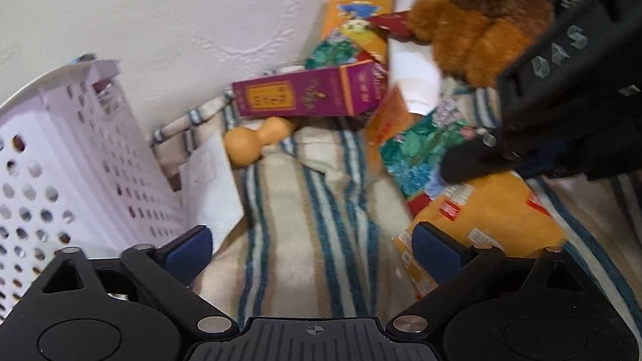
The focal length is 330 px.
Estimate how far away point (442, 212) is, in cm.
14.7
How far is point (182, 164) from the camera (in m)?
0.360
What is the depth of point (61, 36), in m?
0.352
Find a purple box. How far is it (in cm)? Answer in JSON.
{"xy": [347, 89], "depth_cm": 27.6}
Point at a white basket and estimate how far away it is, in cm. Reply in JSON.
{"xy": [62, 168], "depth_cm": 12.9}
